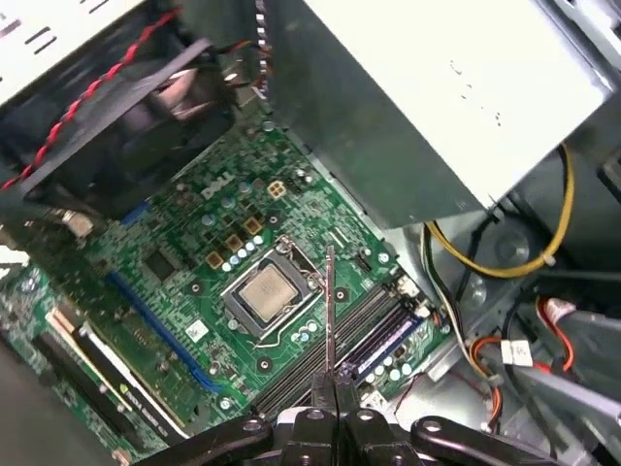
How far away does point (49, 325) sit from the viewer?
268 millimetres

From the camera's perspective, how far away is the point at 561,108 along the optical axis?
157 mm

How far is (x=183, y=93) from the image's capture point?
174mm

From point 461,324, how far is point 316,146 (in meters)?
0.170

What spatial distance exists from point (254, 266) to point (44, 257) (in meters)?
0.128

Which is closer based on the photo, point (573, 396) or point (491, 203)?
point (491, 203)

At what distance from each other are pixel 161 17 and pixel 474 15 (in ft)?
0.407

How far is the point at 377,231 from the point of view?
0.303m

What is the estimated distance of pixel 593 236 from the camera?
0.859 ft

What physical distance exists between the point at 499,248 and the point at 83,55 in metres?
0.305

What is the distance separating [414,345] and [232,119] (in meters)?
0.208

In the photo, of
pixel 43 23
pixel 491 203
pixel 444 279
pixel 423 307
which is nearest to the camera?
pixel 43 23

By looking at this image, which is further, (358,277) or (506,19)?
(358,277)

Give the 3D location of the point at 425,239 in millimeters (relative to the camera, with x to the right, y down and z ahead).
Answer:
(86, 1, 286)

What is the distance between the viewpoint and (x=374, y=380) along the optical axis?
0.912ft

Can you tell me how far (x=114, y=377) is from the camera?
205 millimetres

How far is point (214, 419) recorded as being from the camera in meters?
0.276

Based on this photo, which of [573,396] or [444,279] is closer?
[573,396]

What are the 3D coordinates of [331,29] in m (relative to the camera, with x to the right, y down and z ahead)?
(0.009, -0.082, 0.151)

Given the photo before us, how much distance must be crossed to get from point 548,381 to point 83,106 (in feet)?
0.825

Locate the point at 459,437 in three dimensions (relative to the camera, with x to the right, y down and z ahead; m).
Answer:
(0.040, 0.053, 0.101)

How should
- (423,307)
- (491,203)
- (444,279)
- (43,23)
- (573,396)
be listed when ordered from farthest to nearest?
(444,279) → (423,307) → (573,396) → (491,203) → (43,23)

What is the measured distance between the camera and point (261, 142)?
0.948ft
